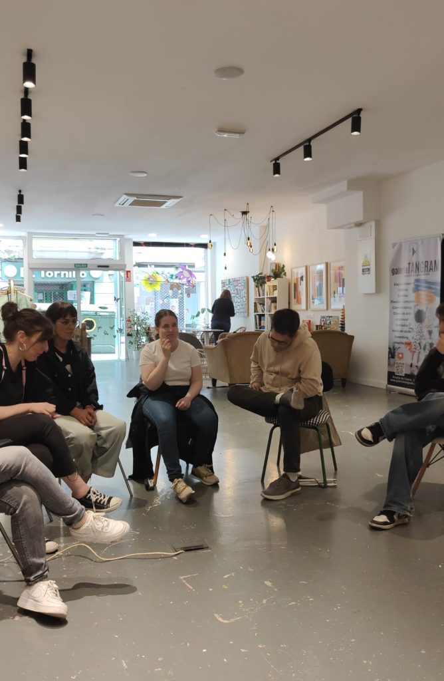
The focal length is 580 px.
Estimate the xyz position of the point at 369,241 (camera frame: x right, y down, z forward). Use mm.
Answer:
(2116, -1422, 8242)

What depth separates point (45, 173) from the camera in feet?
24.6

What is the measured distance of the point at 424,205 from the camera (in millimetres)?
7285

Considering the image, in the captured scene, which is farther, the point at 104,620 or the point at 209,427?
the point at 209,427

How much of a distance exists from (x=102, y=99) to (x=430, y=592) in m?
4.38

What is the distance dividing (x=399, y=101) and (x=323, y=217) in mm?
4903

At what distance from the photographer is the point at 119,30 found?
3.64 metres

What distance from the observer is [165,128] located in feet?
18.6

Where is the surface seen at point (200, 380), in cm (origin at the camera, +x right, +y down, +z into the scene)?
(-14, 26, 385)

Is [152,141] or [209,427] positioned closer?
[209,427]

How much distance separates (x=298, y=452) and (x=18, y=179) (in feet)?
20.2

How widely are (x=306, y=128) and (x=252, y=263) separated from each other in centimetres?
709

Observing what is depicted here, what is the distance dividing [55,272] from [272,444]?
404 inches

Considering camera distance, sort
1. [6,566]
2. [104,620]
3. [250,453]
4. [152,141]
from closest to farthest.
[104,620] < [6,566] < [250,453] < [152,141]

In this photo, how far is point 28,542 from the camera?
2.17 m

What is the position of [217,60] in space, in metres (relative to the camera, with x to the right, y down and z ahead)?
(-0.03, -2.00, 4.11)

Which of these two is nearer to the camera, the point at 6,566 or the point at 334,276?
the point at 6,566

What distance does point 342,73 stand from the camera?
4387mm

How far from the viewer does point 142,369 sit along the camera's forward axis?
149 inches

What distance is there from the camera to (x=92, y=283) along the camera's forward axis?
14.2m

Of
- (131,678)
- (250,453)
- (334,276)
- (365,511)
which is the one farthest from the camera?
(334,276)

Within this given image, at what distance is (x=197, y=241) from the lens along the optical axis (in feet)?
50.5

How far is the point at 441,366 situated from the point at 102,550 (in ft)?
7.24
